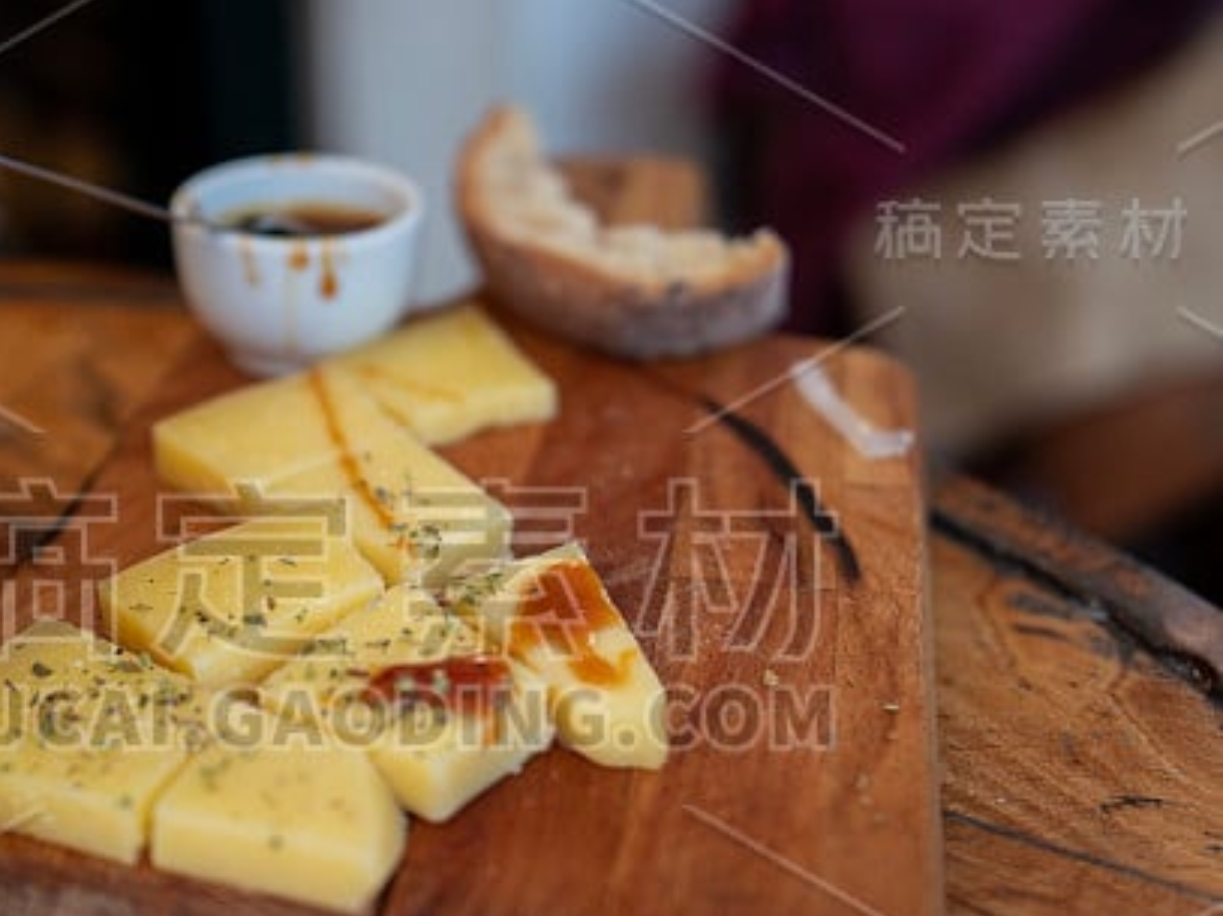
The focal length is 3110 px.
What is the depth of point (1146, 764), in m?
0.56
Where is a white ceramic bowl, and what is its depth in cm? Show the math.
Position in the image: (295, 268)
Opposite edges: (178, 274), (416, 241)
Span in the image = sqrt((416 - 178)^2 + (274 - 241)^2) = 240 px
Physical span ≈ 5.0 cm
Depth = focal length * physical span / span in the image = 3110 * 5.0 / 240 = 64.8 cm
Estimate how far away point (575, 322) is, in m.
0.66
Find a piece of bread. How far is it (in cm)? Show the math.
Position in the image: (608, 259)
Opposite edges: (455, 187), (767, 328)
Span in the image = sqrt((767 - 455)^2 + (328 - 187)^2) = 342 px
Physical span ≈ 7.3 cm
Depth = focal length * physical span / span in the image = 3110 * 7.3 / 342 = 66.4 cm
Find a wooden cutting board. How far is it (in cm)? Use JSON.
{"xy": [575, 842], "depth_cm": 51.6}
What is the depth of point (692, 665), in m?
0.56
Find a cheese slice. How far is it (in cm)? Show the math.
Position in the image: (335, 470)
Opposite edges: (175, 412), (509, 536)
Span in the image = sqrt((509 - 175)^2 + (536 - 412)^2) = 356 px
Physical span ≈ 6.9 cm
Depth = focal length * physical span / span in the image = 3110 * 6.9 / 356 = 60.3 cm
